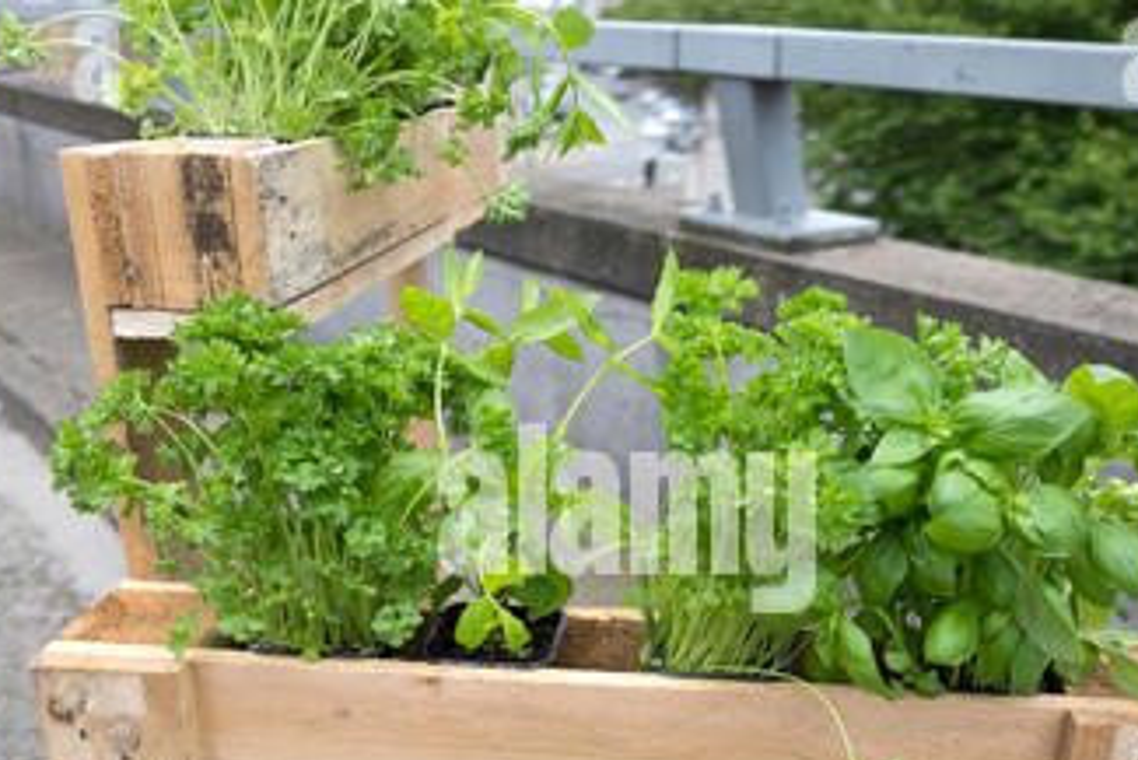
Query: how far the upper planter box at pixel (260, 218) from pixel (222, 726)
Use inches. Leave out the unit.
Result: 11.9
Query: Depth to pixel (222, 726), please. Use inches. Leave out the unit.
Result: 43.7
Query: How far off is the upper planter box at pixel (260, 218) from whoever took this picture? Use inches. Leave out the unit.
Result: 43.8
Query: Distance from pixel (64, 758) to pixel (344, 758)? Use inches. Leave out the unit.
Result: 6.5
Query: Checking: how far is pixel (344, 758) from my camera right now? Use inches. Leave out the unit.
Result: 43.6
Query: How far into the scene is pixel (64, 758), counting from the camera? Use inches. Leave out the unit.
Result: 43.7
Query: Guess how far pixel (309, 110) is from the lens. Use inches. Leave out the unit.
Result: 47.7
